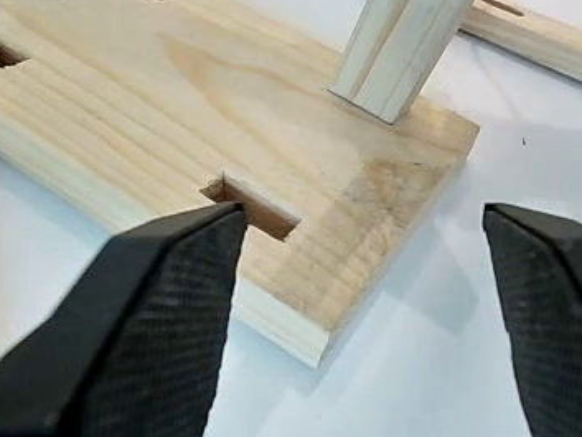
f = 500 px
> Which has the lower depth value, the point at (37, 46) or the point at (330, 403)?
the point at (330, 403)
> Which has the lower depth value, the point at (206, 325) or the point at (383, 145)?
the point at (206, 325)
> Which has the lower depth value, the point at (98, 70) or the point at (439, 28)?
the point at (439, 28)
